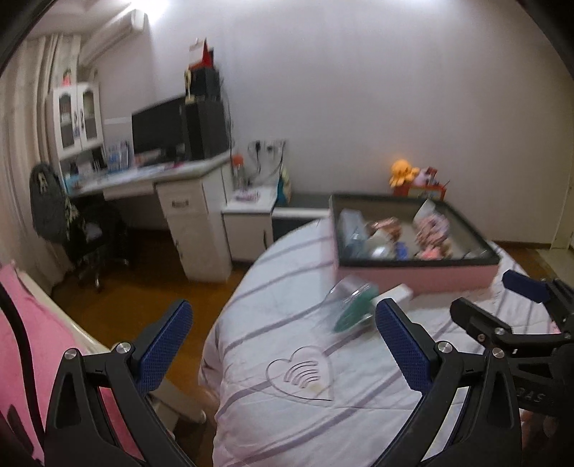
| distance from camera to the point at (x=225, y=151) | 1.31 m. |
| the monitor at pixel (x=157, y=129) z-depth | 1.23 m. |
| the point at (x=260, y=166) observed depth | 1.42 m. |
